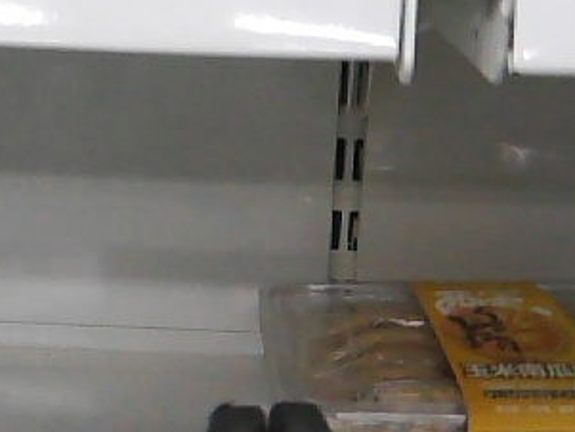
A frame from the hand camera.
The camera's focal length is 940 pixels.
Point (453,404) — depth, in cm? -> 42 cm
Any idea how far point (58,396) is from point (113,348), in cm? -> 7 cm
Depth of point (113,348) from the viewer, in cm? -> 65 cm
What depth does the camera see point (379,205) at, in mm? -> 612 mm
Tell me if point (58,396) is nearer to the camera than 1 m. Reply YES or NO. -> YES
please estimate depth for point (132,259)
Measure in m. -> 0.63 m
